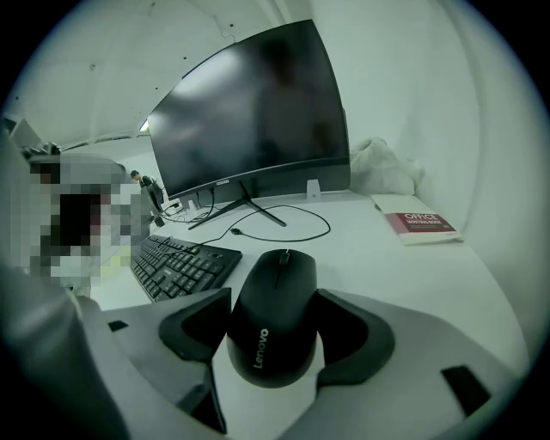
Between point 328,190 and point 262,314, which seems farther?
point 328,190

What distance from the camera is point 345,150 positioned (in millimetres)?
214

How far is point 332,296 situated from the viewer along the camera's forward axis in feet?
0.269

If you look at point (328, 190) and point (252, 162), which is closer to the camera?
point (252, 162)

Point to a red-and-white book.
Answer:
(420, 226)

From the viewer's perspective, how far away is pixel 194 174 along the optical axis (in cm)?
34.0

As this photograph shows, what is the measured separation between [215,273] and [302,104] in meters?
0.323

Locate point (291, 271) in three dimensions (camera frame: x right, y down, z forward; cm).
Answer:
(1.3, 4.2, 10.5)

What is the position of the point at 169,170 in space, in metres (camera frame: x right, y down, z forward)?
(-0.368, -0.180, 0.359)

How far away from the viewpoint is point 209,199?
0.525m

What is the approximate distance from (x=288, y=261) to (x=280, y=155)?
227 mm

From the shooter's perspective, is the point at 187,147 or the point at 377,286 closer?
the point at 377,286

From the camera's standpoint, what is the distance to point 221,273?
16.0 centimetres

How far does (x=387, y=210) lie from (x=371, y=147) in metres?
0.233

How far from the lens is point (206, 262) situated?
0.589 feet

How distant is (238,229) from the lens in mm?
288

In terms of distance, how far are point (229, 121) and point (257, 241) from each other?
0.277 meters

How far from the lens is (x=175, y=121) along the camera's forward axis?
0.883 ft
